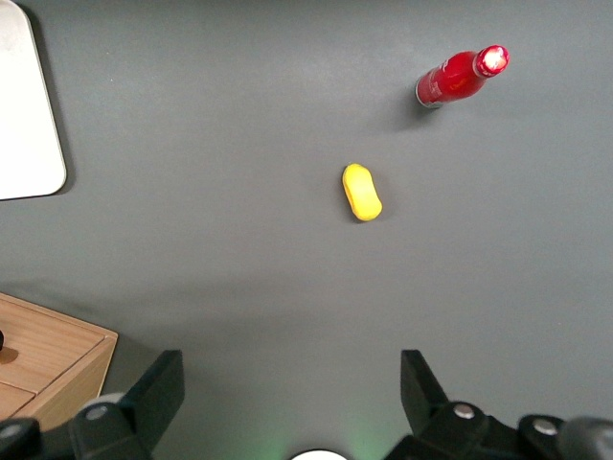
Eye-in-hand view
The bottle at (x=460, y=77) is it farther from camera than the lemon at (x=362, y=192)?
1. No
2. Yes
1. No
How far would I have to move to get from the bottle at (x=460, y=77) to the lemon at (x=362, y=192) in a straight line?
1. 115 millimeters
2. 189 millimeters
2. 189 millimeters
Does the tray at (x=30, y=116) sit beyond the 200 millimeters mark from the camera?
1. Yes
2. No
1. Yes
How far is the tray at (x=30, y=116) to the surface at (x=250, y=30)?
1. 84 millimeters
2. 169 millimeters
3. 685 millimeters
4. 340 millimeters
4. 340 millimeters
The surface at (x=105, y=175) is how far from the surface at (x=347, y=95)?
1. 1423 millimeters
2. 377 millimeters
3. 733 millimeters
2. 377 millimeters
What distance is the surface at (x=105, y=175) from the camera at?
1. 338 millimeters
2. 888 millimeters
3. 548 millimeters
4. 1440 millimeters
3. 548 millimeters
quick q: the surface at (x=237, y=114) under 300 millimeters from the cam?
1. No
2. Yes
1. No
